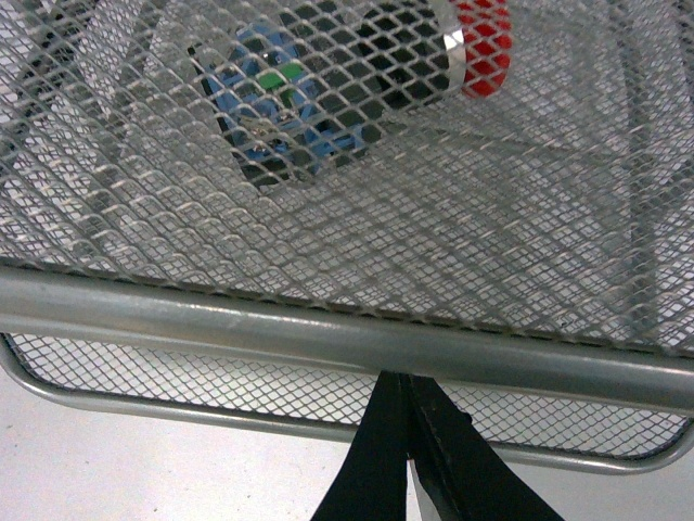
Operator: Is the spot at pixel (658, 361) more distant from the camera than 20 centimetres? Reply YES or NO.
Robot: NO.
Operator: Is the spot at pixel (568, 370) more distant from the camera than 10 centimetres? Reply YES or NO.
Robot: NO.
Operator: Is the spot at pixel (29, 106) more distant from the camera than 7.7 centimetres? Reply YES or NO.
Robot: YES.
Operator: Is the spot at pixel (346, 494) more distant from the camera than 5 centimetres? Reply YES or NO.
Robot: YES.
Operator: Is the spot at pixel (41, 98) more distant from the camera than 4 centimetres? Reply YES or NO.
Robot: YES.
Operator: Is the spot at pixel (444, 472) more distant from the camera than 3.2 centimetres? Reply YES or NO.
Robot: YES.
